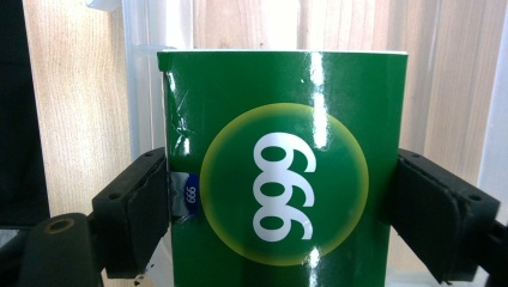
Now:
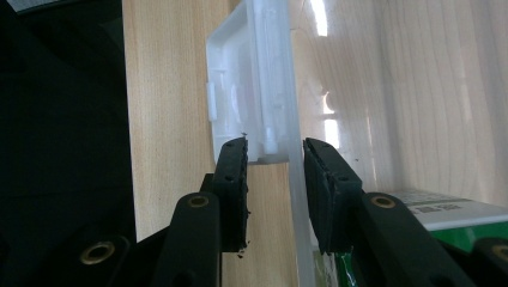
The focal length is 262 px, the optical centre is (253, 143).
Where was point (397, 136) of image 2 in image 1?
[301, 24]
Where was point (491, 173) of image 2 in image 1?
hidden
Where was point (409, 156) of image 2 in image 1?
[309, 45]
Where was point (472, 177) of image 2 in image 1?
hidden
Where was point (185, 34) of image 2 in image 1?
out of view
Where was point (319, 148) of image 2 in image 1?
on the gripper
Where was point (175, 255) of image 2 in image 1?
on the gripper
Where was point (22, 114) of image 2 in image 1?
out of view
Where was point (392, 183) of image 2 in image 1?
hidden
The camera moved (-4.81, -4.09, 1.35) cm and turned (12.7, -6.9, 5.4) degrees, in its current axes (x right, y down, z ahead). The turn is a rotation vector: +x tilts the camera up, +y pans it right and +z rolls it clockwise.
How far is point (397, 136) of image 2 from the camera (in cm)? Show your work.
Match in image 1: (301, 24)
Lens distortion: small
Without the rotation = (301, 24) rotated by (-12.7, 6.9, -5.4) degrees = (321, 81)
Shift in x = 321 − 397 = -76 px
Pixels from centre = 321 − 253 = 68 px
Depth = (focal length × move right − pixels from centre × move ahead) / shift = (262 × (-4.81) − 68 × 1.35) / (-76) = (-1260.22 − 91.8) / (-76) = -1352.02 / (-76) = 17.8 cm
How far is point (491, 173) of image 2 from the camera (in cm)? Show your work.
Match in image 1: hidden, so can't triangulate
Estimated depth ≈ 17.2 cm
